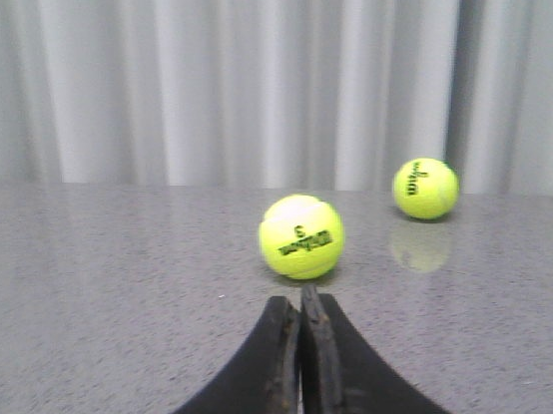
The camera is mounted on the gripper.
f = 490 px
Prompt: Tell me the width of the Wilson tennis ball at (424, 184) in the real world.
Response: 6.9cm

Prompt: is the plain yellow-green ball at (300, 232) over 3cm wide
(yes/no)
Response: yes

